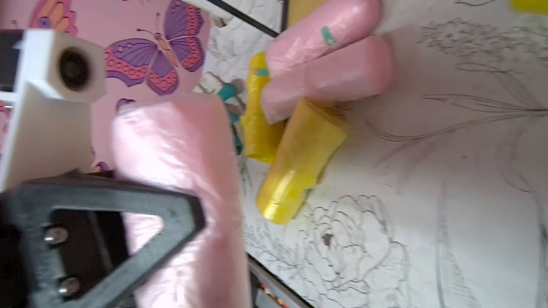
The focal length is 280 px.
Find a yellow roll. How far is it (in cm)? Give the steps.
Pixel: (314, 135)
Edge pixels: (265, 217), (326, 112)
Size in the image = sqrt((326 - 265)^2 + (217 - 112)^2) = 121 px
Actual size ≈ 13.4 cm
Depth = focal length * actual size / size in the image = 280 * 13.4 / 121 = 31.0 cm
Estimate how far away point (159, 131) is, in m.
0.11
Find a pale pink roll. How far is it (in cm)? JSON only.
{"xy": [345, 18], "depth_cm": 28.5}
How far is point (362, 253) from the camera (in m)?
0.28
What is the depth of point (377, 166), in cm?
27.9
